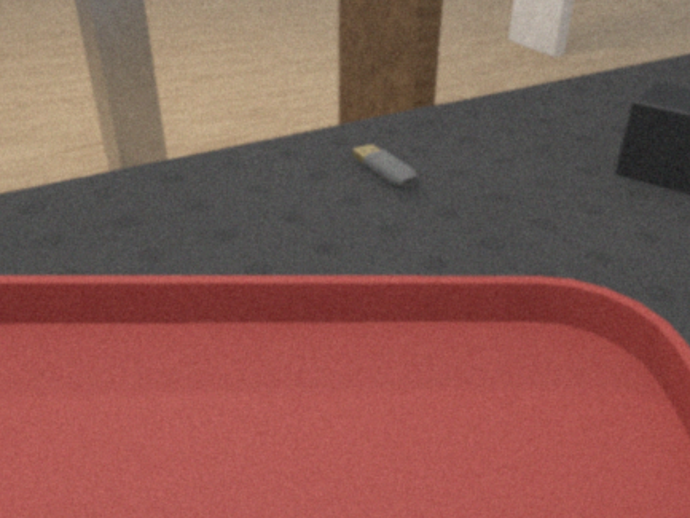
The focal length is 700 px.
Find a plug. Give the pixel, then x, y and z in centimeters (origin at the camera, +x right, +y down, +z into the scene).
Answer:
(386, 168), at (2.0, -4.4, 34.0)

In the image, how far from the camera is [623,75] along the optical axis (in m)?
0.502

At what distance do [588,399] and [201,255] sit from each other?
6.28 inches

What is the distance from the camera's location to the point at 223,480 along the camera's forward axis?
18.5 cm

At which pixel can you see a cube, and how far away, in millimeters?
[671,136], 332 millimeters

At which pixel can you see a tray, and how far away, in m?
[330,474], 0.186 m

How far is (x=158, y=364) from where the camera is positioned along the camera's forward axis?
0.738 ft

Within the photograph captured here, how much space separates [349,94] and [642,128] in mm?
1379

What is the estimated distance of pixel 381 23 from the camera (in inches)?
58.30

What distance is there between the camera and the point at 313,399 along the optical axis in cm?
21.1

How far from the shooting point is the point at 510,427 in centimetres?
20.0

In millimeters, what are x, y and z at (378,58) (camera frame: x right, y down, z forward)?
(74, -435, 1526)

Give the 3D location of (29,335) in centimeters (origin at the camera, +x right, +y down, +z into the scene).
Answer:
(-10.4, 2.5, 23.7)

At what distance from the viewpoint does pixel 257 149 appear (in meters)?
0.378

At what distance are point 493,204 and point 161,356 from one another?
6.77 inches

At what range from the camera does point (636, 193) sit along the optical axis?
1.112ft
